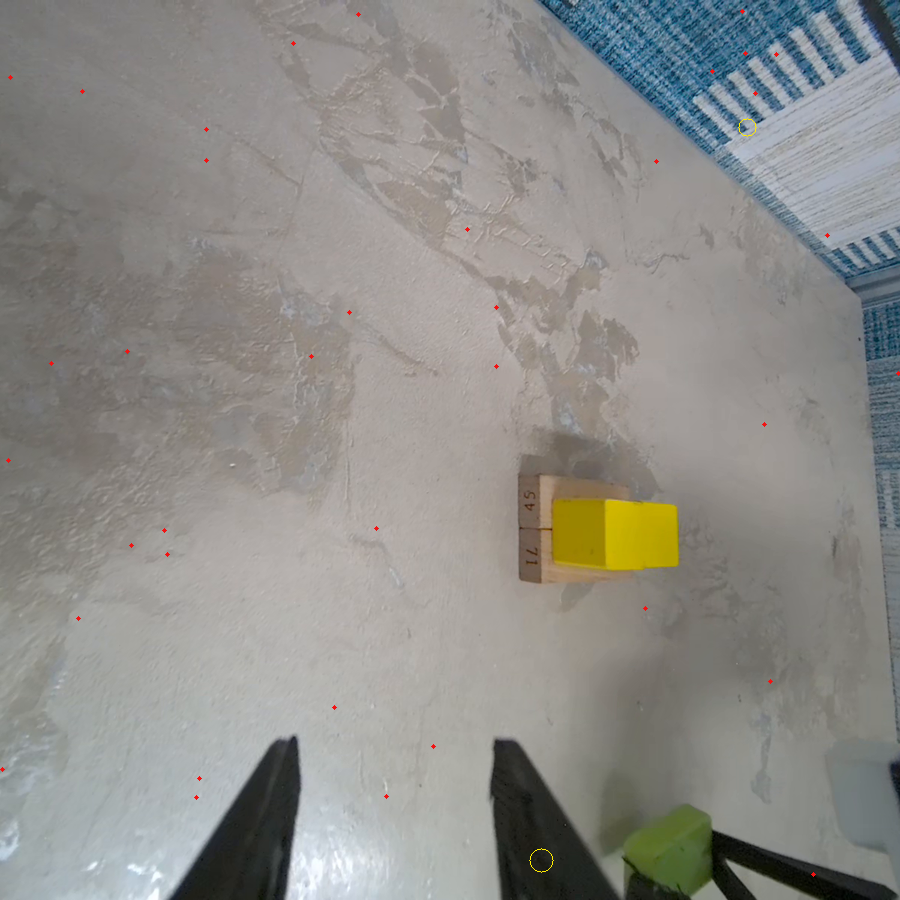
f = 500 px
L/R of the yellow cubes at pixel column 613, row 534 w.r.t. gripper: right
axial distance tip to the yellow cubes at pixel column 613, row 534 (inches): 4.9
